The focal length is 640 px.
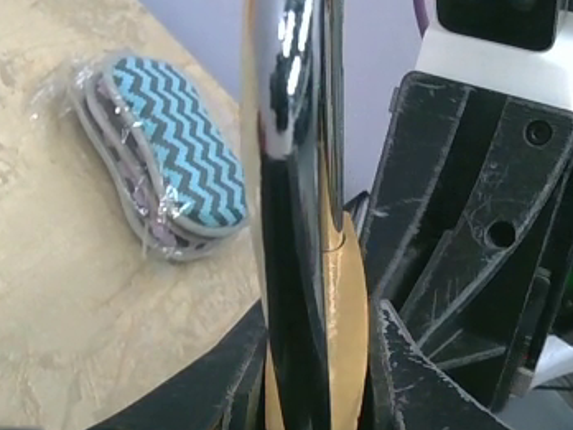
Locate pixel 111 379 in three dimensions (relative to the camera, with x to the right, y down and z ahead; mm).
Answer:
(-101, 96, 389)

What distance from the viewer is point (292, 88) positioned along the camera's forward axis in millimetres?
72

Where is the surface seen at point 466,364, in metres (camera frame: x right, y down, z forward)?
(0.055, 0.046, 0.191)

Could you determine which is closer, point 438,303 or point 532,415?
point 438,303

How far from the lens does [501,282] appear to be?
0.192 meters

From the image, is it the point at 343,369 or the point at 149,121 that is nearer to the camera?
the point at 343,369

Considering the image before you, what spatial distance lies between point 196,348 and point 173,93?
185 millimetres

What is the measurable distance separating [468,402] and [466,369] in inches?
4.43

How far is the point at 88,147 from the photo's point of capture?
0.476m

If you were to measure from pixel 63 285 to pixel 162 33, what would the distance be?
1.036 feet

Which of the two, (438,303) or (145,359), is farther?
(145,359)

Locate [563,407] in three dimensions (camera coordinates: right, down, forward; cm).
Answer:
(36.3, 25.3, 80.6)

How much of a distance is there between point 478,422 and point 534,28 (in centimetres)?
15.8

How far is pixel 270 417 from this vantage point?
9.9cm

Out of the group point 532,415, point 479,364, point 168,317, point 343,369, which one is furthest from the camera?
point 532,415

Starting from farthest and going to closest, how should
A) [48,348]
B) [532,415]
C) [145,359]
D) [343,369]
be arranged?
[532,415], [145,359], [48,348], [343,369]

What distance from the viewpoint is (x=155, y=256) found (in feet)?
1.528

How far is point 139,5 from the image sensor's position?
62.4cm

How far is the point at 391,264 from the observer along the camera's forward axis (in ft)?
0.588

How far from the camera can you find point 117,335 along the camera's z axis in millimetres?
410

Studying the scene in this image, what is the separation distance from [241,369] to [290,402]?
1.3cm

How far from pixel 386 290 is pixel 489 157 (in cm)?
5.1

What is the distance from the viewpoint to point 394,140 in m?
0.199
